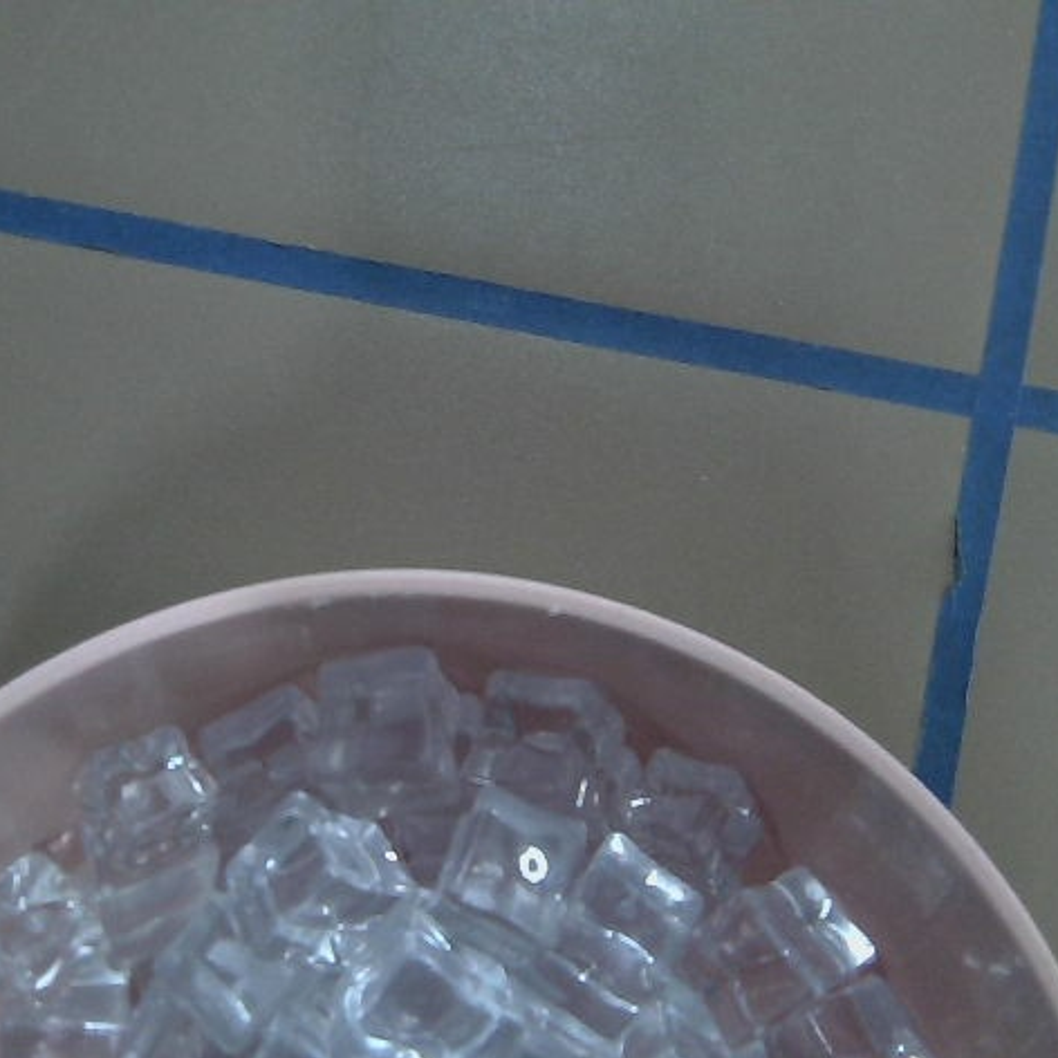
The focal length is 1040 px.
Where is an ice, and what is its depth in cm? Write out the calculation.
Pixel: (778, 947)
Edges: (706, 991), (838, 907)
Span in the image = √((838 − 706)² + (991 − 907)²) = 156 px
Physical span ≈ 2.8 cm
Depth = focal length × physical span ÷ span in the image = 1040 × 2.8 ÷ 156 = 18.7 cm
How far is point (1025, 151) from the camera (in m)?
0.245
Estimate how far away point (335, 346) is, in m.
0.240
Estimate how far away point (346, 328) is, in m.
0.240
